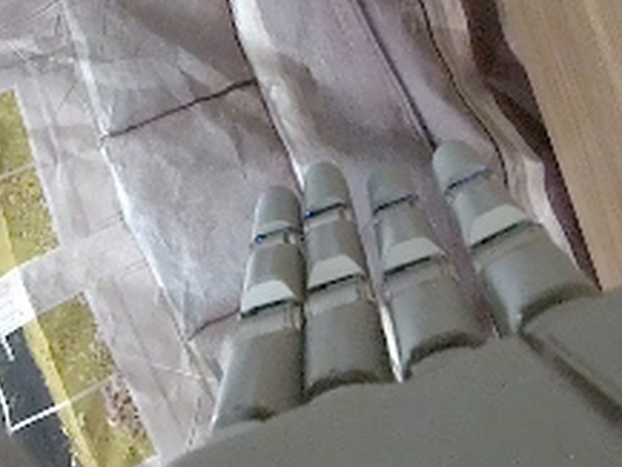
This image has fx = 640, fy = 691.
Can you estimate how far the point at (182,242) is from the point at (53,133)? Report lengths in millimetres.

Around 146 millimetres.

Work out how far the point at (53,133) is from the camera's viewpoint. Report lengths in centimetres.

55.8 centimetres from the camera.

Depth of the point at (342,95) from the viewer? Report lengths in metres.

I'd say 0.573 metres.

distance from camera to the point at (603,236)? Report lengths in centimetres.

I'd say 48.5 centimetres.

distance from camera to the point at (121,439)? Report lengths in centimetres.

The camera is 53.7 centimetres from the point at (121,439).

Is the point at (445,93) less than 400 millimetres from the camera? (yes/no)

no

